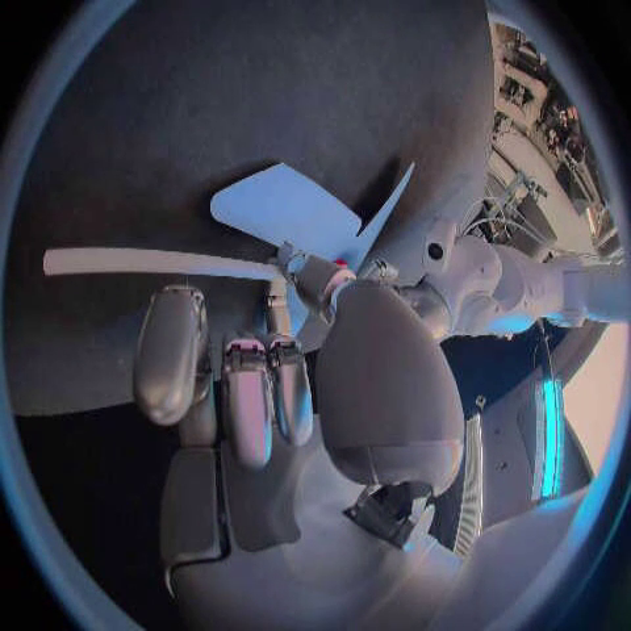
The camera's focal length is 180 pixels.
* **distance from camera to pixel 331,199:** 14.1 cm
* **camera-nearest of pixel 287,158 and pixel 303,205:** pixel 287,158
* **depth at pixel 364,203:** 18.3 cm
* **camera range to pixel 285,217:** 12.9 cm
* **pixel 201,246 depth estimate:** 12.4 cm
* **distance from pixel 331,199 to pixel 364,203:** 6.5 cm
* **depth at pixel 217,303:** 17.9 cm
